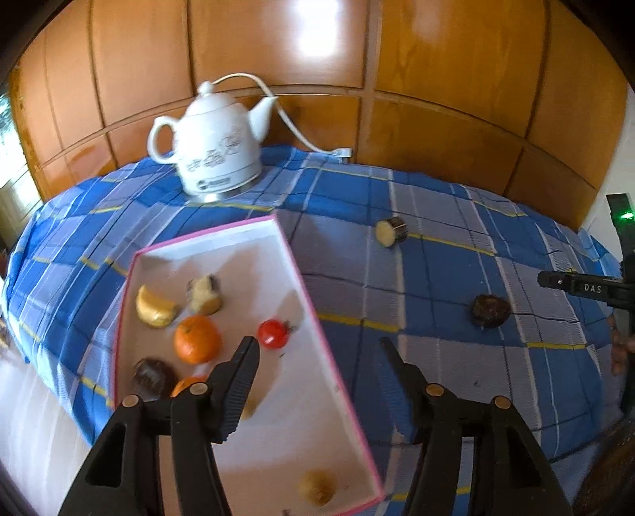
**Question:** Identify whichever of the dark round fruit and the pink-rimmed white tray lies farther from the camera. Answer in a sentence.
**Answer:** The dark round fruit lies farther out.

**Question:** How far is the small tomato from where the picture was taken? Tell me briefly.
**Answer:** 0.191 meters, roughly.

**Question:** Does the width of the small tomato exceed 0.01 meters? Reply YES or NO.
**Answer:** YES

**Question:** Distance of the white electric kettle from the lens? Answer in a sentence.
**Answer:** I'd say 0.306 meters.

